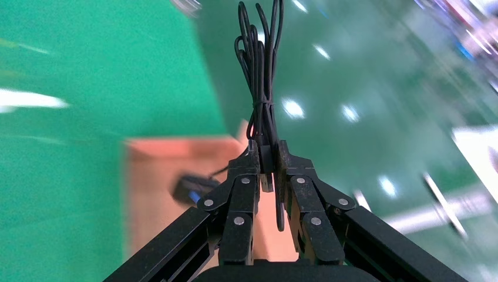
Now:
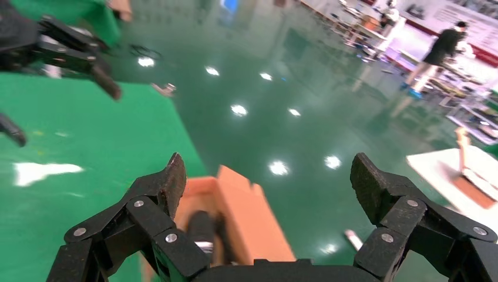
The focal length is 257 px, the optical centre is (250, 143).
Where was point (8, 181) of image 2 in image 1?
out of view
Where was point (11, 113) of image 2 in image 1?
out of view
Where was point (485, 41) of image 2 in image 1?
out of view
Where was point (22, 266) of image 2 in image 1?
out of view
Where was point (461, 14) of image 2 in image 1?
out of view
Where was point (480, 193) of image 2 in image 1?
out of view
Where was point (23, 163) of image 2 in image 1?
out of view
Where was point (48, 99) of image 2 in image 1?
out of view
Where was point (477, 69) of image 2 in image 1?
out of view
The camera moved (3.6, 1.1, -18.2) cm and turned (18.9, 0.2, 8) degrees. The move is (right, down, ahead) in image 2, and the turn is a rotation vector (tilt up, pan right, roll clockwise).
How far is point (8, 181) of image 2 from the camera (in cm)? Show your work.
Same point in image 1: out of view, so can't triangulate
Depth by eye ≈ 46.8 cm
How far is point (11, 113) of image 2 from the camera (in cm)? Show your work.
Same point in image 1: out of view, so can't triangulate
Depth by eye ≈ 57.5 cm
